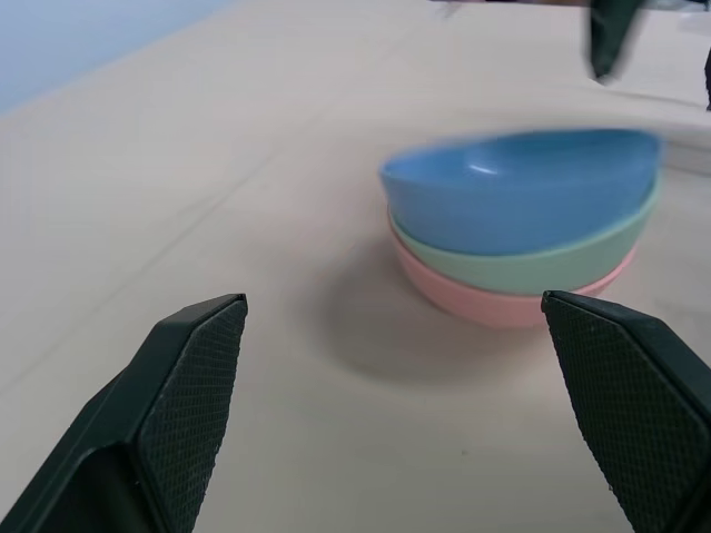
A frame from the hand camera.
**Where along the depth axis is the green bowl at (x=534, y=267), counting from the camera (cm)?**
About 20.5 cm from the camera.

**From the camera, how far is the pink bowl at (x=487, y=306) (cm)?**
22.7 cm, roughly.

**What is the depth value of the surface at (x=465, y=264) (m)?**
Somewhere near 0.215 m.

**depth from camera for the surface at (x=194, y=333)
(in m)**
Depth: 0.074 m.

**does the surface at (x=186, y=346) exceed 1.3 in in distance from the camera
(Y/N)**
Y

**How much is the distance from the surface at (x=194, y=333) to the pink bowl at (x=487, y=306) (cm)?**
Around 18.1 cm.

